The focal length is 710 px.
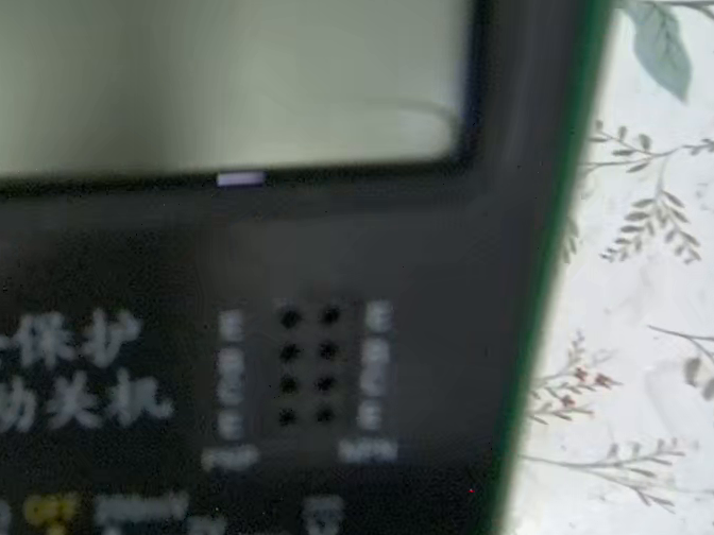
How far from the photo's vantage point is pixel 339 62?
5.1 centimetres

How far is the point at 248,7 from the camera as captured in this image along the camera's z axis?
4.8 cm

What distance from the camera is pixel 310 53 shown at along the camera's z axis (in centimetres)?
5.0

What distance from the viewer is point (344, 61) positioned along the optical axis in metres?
0.051

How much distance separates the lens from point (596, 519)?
31.2 centimetres

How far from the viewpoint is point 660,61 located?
317mm

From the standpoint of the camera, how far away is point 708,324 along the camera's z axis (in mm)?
315

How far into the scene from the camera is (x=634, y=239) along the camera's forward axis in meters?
0.315
